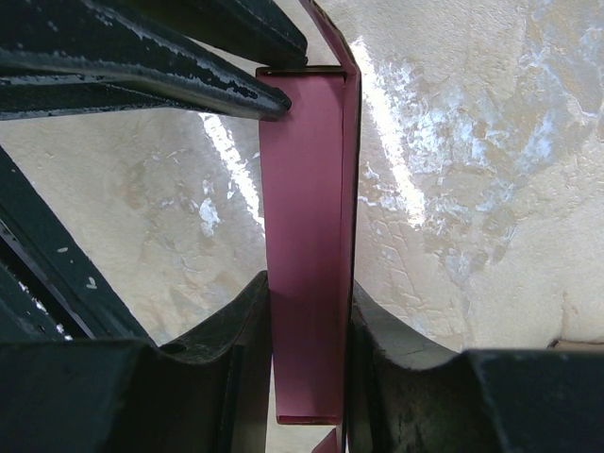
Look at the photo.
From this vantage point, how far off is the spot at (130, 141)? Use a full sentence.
The depth of the spot at (130, 141) is 178 mm.
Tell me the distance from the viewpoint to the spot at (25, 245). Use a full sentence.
In this image, the depth of the spot at (25, 245) is roughly 203 mm.
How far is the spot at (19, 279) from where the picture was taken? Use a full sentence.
The range from the camera to the spot at (19, 279) is 204 mm.
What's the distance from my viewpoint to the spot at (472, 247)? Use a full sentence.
The distance from the camera to the spot at (472, 247) is 204 mm.
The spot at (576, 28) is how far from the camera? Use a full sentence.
The camera sees the spot at (576, 28) at a depth of 163 mm.
